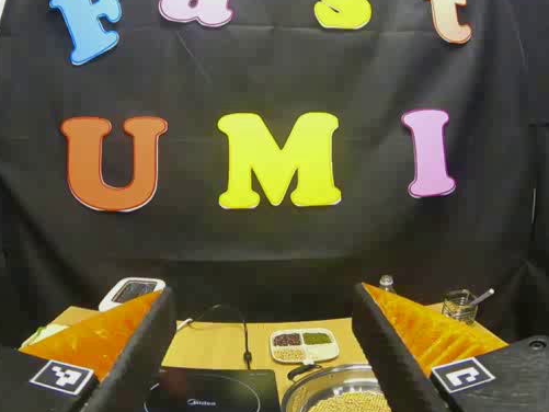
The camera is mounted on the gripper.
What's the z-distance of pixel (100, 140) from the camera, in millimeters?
871 mm.

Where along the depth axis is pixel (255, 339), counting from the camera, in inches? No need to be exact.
32 in.

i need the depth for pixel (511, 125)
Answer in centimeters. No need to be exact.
92 cm.

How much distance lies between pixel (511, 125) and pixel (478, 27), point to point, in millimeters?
395 mm.

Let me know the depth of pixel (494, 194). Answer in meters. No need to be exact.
0.95 m.

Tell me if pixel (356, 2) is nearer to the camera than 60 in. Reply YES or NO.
YES.

